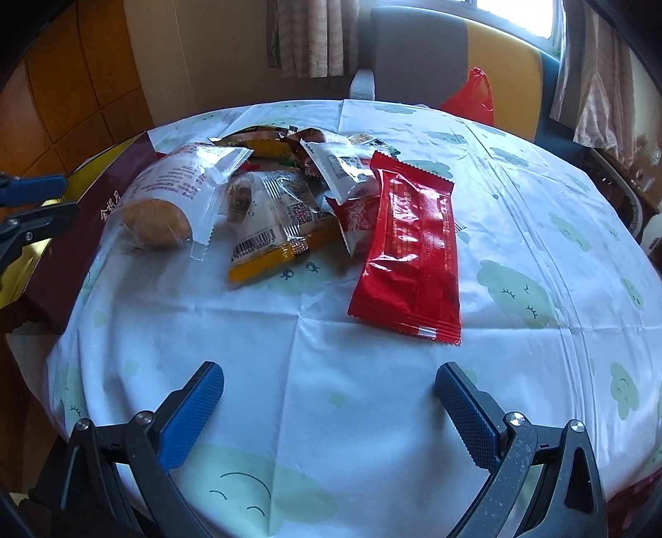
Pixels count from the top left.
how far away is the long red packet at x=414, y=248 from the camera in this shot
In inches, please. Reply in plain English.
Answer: Looking through the camera, the long red packet at x=414, y=248 is about 5.1 inches away.
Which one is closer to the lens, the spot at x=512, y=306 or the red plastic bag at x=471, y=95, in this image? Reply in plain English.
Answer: Between the spot at x=512, y=306 and the red plastic bag at x=471, y=95, the lens is nearest to the spot at x=512, y=306.
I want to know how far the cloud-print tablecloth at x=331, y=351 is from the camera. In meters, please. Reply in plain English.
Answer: Along the camera's viewing axis, the cloud-print tablecloth at x=331, y=351 is 0.120 meters out.
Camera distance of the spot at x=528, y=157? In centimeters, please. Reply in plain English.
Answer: From the viewpoint of this photo, the spot at x=528, y=157 is 27.6 centimeters away.
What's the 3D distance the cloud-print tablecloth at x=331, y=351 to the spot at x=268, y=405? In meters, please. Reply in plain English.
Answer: A straight line from the cloud-print tablecloth at x=331, y=351 to the spot at x=268, y=405 would be 0.040 meters long.
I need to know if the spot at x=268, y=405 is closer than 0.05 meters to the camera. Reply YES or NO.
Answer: NO.
